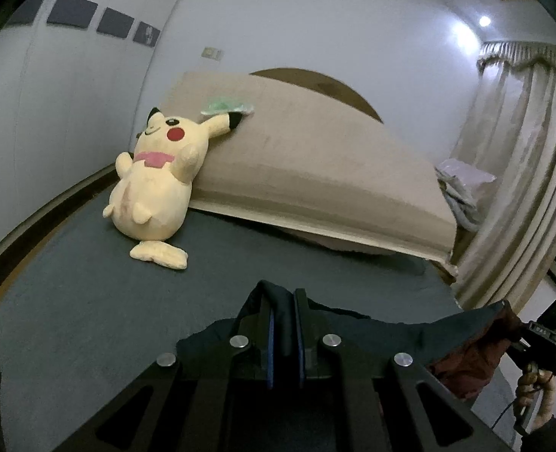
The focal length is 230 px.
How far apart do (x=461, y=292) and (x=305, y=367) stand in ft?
5.55

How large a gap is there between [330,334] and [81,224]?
0.54 m

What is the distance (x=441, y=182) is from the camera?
4.254 feet

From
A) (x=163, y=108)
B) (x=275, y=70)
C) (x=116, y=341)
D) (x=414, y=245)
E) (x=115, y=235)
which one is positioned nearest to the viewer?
(x=116, y=341)

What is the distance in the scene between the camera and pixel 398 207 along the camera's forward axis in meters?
0.63

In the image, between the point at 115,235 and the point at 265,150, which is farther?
the point at 265,150

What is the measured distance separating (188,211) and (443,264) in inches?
56.99

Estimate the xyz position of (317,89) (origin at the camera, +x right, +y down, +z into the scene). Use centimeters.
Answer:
(26.4, -92.8, 136.9)

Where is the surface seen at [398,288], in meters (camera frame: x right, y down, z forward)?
(0.403, 0.204, 0.687)

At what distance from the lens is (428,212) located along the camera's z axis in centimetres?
64.8

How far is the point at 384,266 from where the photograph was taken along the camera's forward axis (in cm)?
79.6

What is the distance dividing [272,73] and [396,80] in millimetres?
924

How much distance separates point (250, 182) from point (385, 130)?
0.56m

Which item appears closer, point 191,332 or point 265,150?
point 191,332

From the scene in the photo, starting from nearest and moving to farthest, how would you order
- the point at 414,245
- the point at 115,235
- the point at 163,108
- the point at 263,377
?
the point at 263,377 < the point at 115,235 < the point at 163,108 < the point at 414,245

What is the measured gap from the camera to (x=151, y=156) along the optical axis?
0.39 meters

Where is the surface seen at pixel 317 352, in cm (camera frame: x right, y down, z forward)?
(1.4, 4.4, 7.2)

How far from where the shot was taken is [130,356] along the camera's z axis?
8.95 inches

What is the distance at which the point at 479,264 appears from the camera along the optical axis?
108.6 cm

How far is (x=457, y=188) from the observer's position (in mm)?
1227

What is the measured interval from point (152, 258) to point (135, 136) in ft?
5.33

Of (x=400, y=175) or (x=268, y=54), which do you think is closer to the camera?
(x=400, y=175)

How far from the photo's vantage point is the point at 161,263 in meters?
0.38
